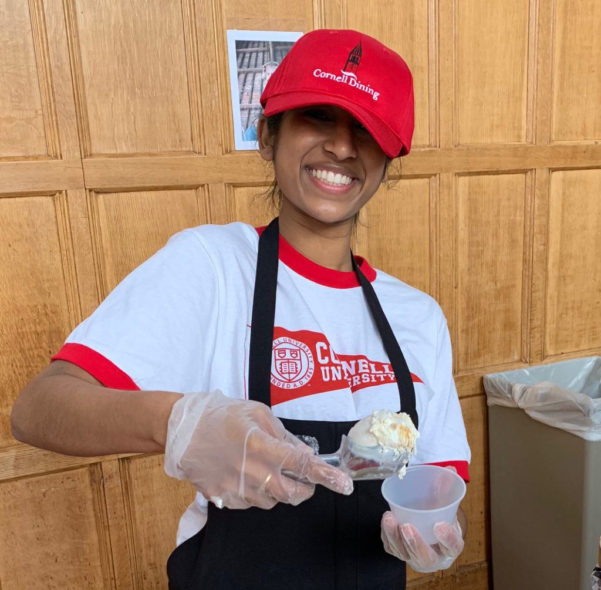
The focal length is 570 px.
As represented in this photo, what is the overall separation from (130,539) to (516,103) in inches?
76.6

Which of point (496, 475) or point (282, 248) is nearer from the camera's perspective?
point (282, 248)

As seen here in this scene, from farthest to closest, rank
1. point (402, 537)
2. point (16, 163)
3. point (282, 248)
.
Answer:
point (16, 163), point (282, 248), point (402, 537)

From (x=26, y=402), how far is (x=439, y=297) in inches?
61.1

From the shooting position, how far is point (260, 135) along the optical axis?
1.14m

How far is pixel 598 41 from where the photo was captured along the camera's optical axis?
6.90 feet

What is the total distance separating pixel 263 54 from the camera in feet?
5.49

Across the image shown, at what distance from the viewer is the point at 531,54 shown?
6.61ft

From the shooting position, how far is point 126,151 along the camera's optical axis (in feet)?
5.21

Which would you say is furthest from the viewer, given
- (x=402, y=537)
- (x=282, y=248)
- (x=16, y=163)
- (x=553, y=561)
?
(x=553, y=561)

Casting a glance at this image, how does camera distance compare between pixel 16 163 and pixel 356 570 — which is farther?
pixel 16 163

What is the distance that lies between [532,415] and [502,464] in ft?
0.94

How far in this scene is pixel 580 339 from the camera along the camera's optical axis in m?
2.31

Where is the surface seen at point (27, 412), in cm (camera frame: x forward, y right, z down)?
(74, -35, 15)

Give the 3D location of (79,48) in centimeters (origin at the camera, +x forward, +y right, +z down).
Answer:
(150, -58, -65)

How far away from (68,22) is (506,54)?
1.42 meters

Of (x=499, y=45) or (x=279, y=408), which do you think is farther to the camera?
(x=499, y=45)

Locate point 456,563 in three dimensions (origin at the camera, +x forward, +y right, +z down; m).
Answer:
(2.19, 0.60, 1.03)

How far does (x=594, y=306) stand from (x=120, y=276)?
1.84 meters

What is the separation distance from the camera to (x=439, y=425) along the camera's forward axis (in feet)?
3.79

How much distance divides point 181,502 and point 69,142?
110cm

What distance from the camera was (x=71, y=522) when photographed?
1.66 meters

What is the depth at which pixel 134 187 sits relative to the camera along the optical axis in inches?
63.0
